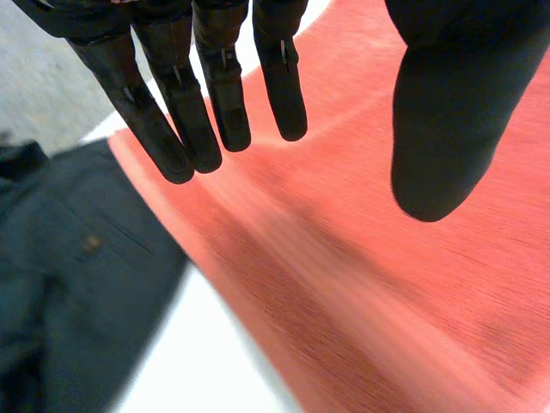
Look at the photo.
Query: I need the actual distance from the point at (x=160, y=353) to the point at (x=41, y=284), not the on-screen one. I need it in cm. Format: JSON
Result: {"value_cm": 10.6}
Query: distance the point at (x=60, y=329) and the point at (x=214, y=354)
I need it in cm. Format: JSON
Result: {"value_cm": 11.2}
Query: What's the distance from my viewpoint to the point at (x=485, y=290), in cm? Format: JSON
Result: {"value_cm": 18.0}
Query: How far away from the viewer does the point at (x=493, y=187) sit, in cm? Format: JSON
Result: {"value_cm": 21.5}
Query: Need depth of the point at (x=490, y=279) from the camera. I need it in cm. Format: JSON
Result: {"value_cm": 18.4}
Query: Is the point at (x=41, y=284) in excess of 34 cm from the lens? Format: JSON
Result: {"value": false}
